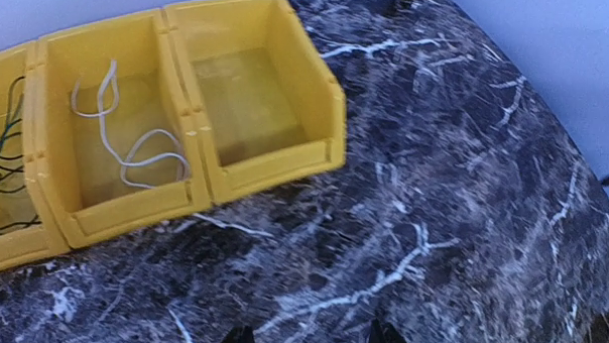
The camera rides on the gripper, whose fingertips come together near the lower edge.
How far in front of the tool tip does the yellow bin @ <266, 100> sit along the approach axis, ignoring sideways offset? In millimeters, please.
About 280 millimeters.
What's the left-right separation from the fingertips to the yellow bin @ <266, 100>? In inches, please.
1.7 inches left.
